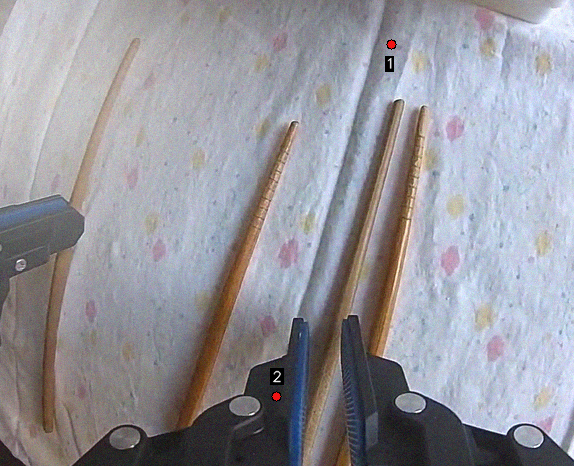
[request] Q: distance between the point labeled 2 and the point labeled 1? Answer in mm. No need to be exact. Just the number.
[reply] 131
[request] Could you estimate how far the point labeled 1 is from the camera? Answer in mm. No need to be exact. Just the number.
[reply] 134
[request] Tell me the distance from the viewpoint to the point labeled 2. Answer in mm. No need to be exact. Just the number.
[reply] 79
